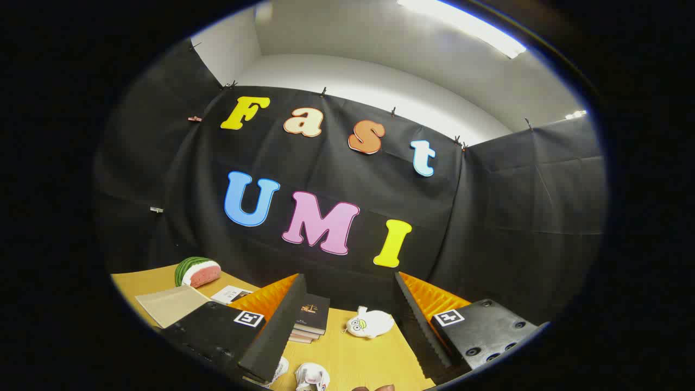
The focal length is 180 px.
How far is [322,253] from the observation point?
34.42 inches

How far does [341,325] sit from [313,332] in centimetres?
23.3

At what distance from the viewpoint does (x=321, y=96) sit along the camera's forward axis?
3.206ft

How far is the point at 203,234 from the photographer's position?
767mm

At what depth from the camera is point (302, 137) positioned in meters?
0.928

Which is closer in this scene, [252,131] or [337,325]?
[337,325]

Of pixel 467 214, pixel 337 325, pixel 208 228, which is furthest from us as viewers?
pixel 467 214

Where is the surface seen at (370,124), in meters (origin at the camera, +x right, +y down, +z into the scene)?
(0.112, -0.552, 0.998)

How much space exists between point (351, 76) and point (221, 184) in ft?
5.077

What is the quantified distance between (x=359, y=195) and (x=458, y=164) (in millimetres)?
772

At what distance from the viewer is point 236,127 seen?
87.9cm

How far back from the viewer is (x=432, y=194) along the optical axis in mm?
1013

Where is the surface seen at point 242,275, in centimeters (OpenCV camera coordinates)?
(-61.9, 47.0, 78.4)

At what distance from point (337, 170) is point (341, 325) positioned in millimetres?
864

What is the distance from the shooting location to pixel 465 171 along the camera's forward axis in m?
1.061

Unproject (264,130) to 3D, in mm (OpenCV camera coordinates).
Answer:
(-530, -500, 902)

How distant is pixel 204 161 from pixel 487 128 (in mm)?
2705

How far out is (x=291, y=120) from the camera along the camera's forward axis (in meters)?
0.930

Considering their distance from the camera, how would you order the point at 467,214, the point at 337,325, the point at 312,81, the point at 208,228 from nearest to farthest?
the point at 337,325 < the point at 208,228 < the point at 467,214 < the point at 312,81

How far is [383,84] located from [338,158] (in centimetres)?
116.7

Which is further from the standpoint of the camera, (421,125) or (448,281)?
(421,125)

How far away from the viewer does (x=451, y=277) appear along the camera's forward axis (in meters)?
0.866
